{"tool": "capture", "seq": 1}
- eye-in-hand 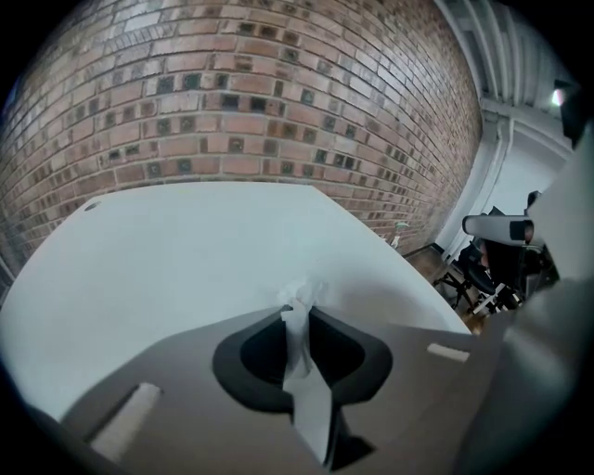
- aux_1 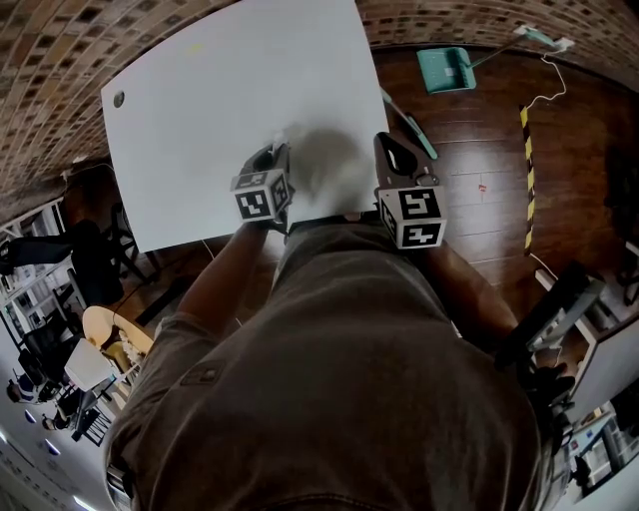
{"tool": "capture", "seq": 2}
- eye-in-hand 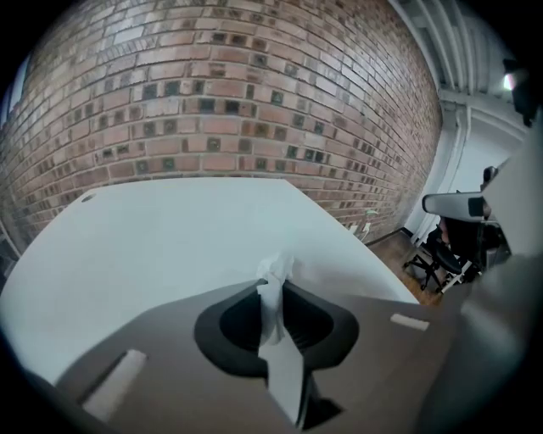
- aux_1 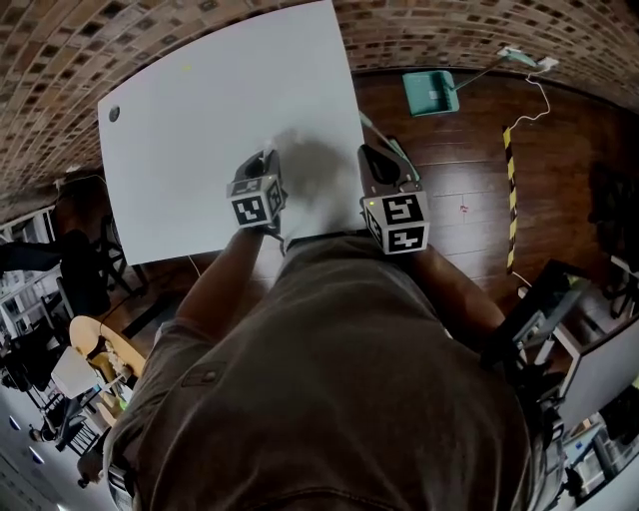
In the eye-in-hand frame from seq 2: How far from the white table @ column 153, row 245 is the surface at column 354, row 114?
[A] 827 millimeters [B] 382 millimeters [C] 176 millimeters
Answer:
A
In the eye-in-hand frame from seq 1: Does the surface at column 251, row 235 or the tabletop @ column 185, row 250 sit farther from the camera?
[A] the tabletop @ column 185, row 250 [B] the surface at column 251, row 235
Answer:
B
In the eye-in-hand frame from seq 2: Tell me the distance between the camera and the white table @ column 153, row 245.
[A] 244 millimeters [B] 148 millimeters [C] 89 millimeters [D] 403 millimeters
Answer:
B
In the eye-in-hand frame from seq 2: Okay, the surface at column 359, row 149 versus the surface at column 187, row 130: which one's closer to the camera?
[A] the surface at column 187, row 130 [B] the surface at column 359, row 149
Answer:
A
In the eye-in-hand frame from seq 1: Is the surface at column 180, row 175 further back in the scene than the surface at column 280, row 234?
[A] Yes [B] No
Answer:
A
